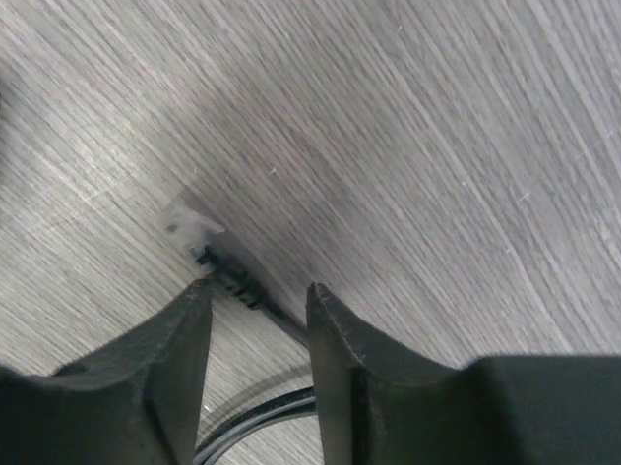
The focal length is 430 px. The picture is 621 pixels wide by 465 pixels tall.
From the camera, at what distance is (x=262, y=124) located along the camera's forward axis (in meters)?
0.130

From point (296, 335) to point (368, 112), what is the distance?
83 mm

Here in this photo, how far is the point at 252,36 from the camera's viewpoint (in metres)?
0.121

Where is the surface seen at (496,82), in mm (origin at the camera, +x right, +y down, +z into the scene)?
(58, -47, 139)

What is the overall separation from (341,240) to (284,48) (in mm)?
65

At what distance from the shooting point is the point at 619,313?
0.185m

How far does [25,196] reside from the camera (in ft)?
0.406

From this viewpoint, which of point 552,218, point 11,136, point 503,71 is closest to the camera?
point 11,136

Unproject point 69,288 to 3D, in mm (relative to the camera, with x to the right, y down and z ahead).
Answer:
(-83, 19, 137)

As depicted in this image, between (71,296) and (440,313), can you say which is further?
(440,313)

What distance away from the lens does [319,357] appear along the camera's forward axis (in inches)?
4.29

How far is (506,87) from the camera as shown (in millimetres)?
141

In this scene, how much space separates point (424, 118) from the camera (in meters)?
0.139

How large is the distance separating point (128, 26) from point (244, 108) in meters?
0.039

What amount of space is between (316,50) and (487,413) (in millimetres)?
113

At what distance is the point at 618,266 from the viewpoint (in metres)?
0.176

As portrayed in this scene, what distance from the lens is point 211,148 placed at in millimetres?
130

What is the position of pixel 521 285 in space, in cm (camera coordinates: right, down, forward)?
(8.0, 2.0, 17.1)

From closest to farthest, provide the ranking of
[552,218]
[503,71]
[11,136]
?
[11,136] → [503,71] → [552,218]

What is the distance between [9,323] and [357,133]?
136 millimetres

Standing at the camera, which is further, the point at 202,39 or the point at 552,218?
the point at 552,218

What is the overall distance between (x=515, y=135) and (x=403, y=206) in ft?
0.140
